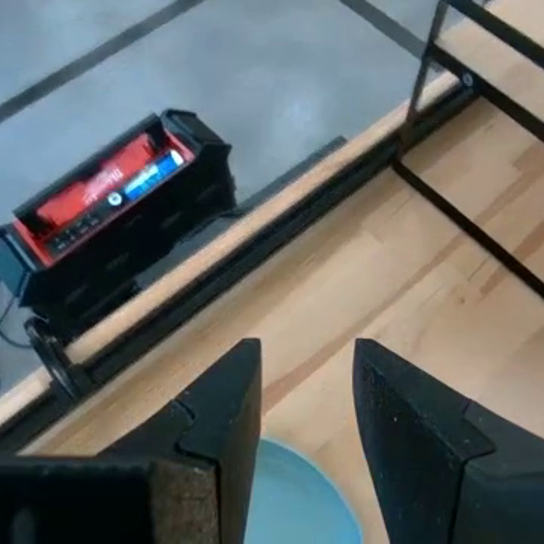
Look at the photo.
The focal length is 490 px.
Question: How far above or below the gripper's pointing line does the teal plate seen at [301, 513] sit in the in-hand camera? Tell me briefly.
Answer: Roughly 214 millimeters down.

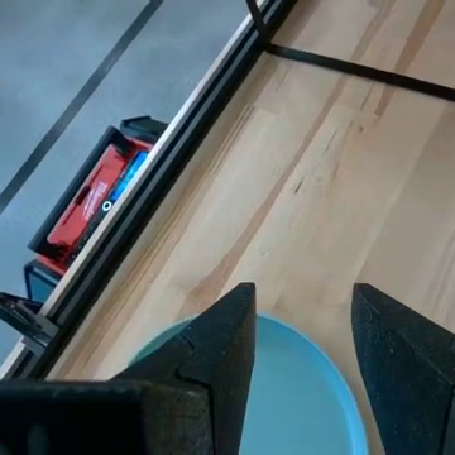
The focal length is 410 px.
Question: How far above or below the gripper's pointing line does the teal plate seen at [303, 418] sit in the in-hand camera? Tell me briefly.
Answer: Roughly 154 millimeters down.

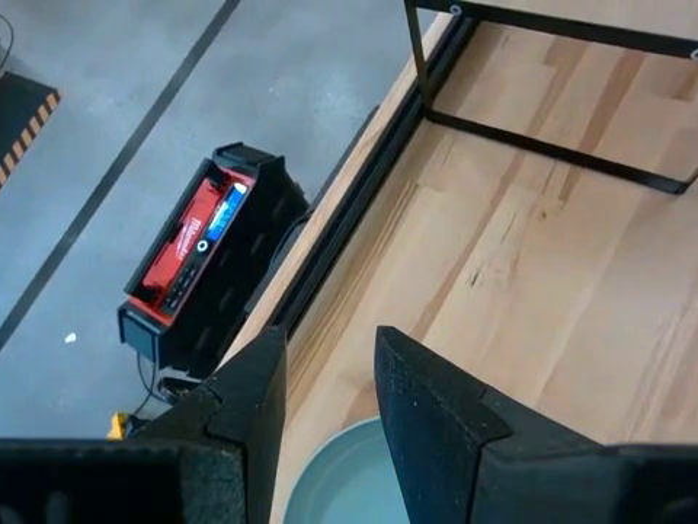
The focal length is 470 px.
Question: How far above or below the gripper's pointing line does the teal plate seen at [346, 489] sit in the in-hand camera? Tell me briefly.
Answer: Roughly 220 millimeters down.

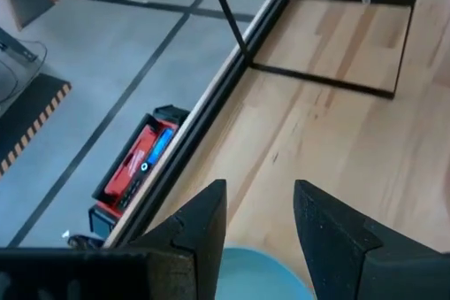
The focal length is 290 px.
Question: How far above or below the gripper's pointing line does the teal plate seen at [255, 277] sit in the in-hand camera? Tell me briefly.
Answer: Roughly 173 millimeters down.

